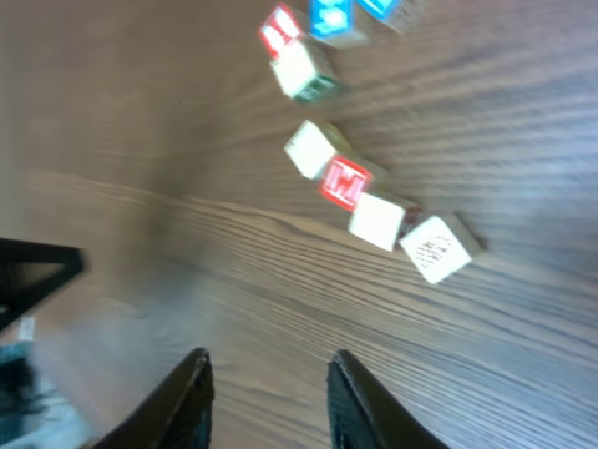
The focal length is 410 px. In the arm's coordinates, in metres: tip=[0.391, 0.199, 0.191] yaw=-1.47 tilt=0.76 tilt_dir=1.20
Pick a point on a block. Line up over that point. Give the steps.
Block: at (441, 248)
Where the gripper would land: (468, 261)
Gap right in the picture ≈ -0.015 m
Gap up in the picture ≈ 0.005 m
Picture right, in the arm's axes = (cos(yaw), sin(yaw)) = (cos(-1.47), sin(-1.47)) = (0.101, -0.995)
Picture up, in the arm's axes = (-sin(yaw), cos(yaw)) = (0.995, 0.101)
Move = gap right × picture right + gap up × picture up = -0.015 × (0.101, -0.995) + 0.005 × (0.995, 0.101) = (0.003, 0.015) m
New position = tip + move = (0.391, 0.199) + (0.003, 0.015) = (0.394, 0.214) m
Distance to move = √(0.003² + 0.015²) = 0.015 m
Lined up already (within 0.02 m)? 0.015 < 0.02, so yes
